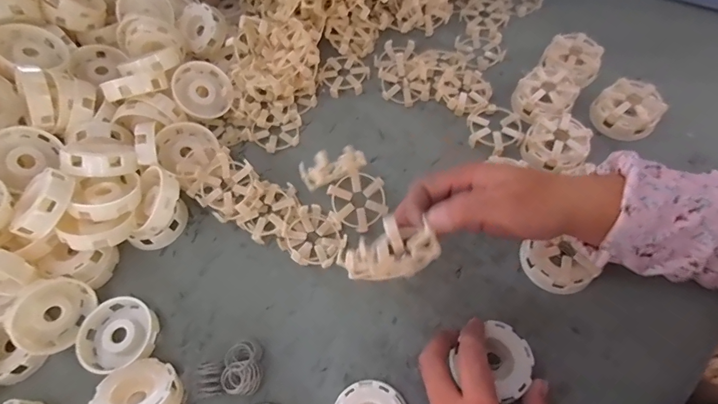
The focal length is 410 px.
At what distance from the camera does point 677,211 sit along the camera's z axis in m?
0.303

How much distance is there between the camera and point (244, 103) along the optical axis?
1.597 ft

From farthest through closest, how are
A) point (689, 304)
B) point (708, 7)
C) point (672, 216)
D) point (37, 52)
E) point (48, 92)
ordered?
point (708, 7) > point (37, 52) > point (48, 92) > point (689, 304) > point (672, 216)

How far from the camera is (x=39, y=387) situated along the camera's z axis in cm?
37.2

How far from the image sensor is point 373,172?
0.465 meters

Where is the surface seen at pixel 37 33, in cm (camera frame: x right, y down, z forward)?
(-36.8, -19.3, 46.8)

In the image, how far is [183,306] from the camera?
0.405 metres

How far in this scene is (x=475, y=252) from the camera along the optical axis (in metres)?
0.407

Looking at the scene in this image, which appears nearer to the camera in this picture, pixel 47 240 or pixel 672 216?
pixel 672 216

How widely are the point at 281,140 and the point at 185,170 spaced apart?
0.379 ft

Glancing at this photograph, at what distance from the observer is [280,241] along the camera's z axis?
16.44 inches

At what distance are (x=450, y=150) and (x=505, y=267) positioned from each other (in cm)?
14.6

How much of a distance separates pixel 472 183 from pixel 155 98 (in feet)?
1.168

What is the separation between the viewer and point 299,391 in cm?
36.1

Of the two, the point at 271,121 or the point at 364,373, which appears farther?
the point at 271,121

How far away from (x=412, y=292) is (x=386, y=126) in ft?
0.666

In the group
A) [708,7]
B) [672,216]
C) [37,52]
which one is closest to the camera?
[672,216]

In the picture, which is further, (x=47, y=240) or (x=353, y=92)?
(x=353, y=92)

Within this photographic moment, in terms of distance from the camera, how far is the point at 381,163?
0.473 meters

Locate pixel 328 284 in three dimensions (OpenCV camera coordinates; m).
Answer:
(-0.030, 0.081, 0.401)

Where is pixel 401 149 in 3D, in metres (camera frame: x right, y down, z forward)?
(0.049, -0.061, 0.474)

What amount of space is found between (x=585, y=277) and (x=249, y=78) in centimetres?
41.6

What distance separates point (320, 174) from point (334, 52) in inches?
8.45
